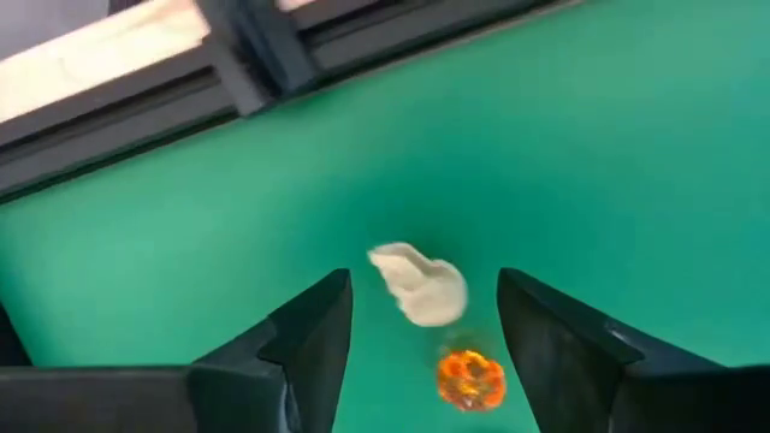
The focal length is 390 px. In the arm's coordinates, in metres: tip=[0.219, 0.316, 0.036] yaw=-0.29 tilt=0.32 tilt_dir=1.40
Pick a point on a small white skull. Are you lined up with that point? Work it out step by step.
Small white skull: at (419, 285)
Spot straight below the gripper: (424, 284)
Error right in the image ≈ -0.001 m
Error up in the image ≈ 0.000 m
Image right, in the arm's axes = (cos(yaw), sin(yaw)) = (cos(-0.29), sin(-0.29)) = (0.958, -0.286)
Image up, in the arm's axes = (-sin(yaw), cos(yaw)) = (0.286, 0.958)
Move = error right * image right + error up * image up = -0.001 * (0.958, -0.286) + 0.000 * (0.286, 0.958) = (-0.001, 0.000) m
Target = tip + move = (0.219, 0.316) + (-0.001, 0.000) = (0.218, 0.316) m
Length of the move = sqrt((-0.001)^2 + 0.000^2) = 0.001 m
Lined up (within 0.02 m)? 0.001 < 0.02, so yes
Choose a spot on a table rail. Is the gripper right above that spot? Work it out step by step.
Table rail: at (260, 48)
Spot straight below the gripper: (424, 284)
Error right in the image ≈ -0.039 m
Error up in the image ≈ 0.059 m
Image right, in the arm's axes = (cos(yaw), sin(yaw)) = (cos(-0.29), sin(-0.29)) = (0.958, -0.286)
Image up, in the arm's axes = (-sin(yaw), cos(yaw)) = (0.286, 0.958)
Move = error right * image right + error up * image up = -0.039 * (0.958, -0.286) + 0.059 * (0.286, 0.958) = (-0.020, 0.068) m
Target = tip + move = (0.219, 0.316) + (-0.020, 0.068) = (0.199, 0.384) m
Length of the move = sqrt((-0.020)^2 + 0.068^2) = 0.071 m
Lined up (within 0.02 m)? 0.071 >= 0.02, so no
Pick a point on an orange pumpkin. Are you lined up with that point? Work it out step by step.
Orange pumpkin: at (468, 378)
Spot straight below the gripper: (424, 284)
Error right in the image ≈ 0.015 m
Error up in the image ≈ -0.032 m
Image right, in the arm's axes = (cos(yaw), sin(yaw)) = (cos(-0.29), sin(-0.29)) = (0.958, -0.286)
Image up, in the arm's axes = (-sin(yaw), cos(yaw)) = (0.286, 0.958)
Move = error right * image right + error up * image up = 0.015 * (0.958, -0.286) + (-0.032) * (0.286, 0.958) = (0.005, -0.035) m
Target = tip + move = (0.219, 0.316) + (0.005, -0.035) = (0.224, 0.281) m
Length of the move = sqrt(0.005^2 + (-0.035)^2) = 0.035 m
Lined up (within 0.02 m)? 0.035 >= 0.02, so no
